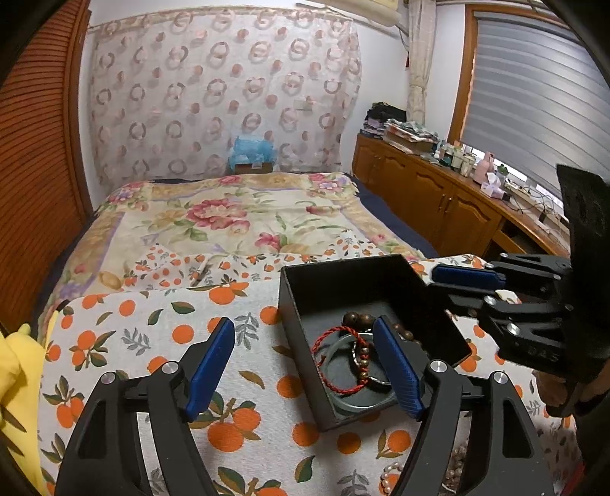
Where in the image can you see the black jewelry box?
(301, 305)

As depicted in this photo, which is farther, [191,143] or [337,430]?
[191,143]

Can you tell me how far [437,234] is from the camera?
137.6cm

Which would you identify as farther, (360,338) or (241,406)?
(360,338)

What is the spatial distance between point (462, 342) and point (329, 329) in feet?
0.390

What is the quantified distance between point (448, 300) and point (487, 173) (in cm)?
146.6

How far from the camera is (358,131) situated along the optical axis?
196.6 centimetres

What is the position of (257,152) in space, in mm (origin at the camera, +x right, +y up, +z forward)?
(-389, 871, 1743)

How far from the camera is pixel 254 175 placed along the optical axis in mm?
1241

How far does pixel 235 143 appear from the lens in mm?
1704

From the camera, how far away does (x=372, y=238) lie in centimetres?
91.0

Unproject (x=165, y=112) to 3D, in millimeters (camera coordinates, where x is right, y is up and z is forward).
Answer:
(-1071, 1131, 1295)

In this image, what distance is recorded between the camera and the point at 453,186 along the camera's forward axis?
46.98 inches

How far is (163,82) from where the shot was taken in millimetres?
1133

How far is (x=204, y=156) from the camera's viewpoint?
166.1cm

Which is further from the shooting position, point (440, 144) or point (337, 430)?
point (440, 144)

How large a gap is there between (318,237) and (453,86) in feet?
6.029

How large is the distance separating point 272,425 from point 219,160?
198.2cm
